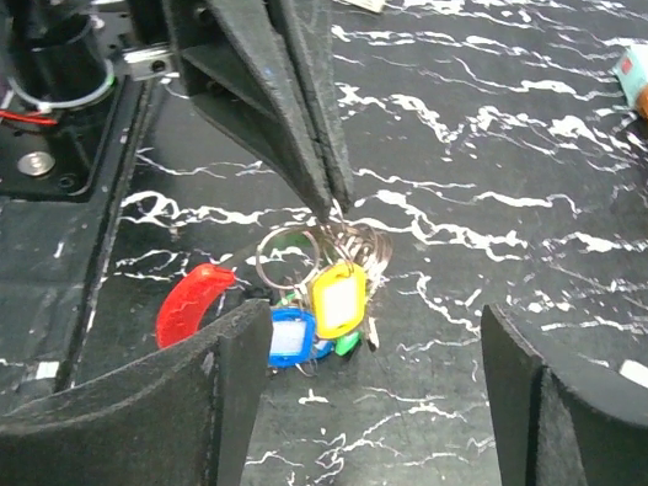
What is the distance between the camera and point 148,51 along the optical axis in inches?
8.22

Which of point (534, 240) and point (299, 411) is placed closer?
point (299, 411)

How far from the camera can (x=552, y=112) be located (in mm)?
462

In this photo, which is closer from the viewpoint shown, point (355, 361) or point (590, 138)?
point (355, 361)

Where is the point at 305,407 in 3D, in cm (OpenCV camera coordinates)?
(-1.0, 9.5, 31.1)

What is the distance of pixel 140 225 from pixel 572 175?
334 mm

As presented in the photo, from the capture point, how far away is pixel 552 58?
505 millimetres

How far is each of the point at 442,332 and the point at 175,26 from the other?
23.8cm

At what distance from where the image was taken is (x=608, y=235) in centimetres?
39.1

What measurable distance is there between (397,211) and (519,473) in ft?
0.972

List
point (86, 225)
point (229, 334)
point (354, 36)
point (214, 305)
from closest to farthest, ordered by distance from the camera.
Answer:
point (229, 334) < point (214, 305) < point (86, 225) < point (354, 36)

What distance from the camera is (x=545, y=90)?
0.478 meters

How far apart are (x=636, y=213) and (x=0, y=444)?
0.455 m

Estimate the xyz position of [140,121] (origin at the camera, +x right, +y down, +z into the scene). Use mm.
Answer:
(-134, -91, 421)

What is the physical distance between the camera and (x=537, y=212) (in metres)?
0.399

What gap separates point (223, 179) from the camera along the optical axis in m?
0.397

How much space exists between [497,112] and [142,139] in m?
0.290

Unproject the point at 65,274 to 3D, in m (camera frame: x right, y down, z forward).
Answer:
(-0.156, 0.020, 0.352)

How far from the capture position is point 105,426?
0.231 ft

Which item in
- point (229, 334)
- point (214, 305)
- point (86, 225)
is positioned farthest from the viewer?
point (86, 225)

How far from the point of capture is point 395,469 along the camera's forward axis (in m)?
0.294

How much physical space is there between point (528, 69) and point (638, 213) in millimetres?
178

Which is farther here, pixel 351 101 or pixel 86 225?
pixel 351 101
